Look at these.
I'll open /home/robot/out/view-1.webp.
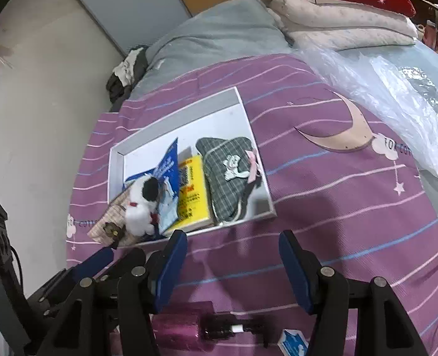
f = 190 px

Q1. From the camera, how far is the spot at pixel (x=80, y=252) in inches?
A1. About 11.2 inches.

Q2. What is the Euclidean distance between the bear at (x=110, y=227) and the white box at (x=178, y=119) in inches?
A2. About 7.9 inches.

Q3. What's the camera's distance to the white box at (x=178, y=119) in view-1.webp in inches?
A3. About 12.1 inches.

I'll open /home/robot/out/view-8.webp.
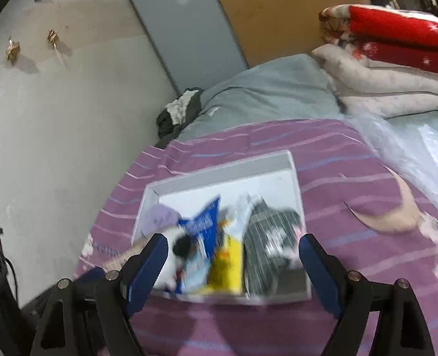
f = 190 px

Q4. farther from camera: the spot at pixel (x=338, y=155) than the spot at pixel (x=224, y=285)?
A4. Yep.

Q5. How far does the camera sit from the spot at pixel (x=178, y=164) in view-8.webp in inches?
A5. About 17.2 inches.

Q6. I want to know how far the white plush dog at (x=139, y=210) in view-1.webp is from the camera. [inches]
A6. About 8.5 inches.

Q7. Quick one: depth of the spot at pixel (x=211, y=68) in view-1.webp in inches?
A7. About 15.5 inches.

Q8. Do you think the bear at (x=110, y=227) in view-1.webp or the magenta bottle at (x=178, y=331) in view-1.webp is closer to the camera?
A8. The magenta bottle.

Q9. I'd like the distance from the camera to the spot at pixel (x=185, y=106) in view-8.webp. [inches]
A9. About 33.2 inches.

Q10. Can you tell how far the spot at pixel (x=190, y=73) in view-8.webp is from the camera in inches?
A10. About 37.5 inches.

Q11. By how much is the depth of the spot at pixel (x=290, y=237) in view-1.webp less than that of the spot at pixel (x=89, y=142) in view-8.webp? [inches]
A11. 16.4 inches.

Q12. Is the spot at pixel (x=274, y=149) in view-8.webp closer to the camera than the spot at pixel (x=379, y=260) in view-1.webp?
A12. Nope.

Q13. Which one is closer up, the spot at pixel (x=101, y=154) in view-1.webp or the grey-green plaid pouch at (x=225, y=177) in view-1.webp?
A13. The grey-green plaid pouch at (x=225, y=177) in view-1.webp.

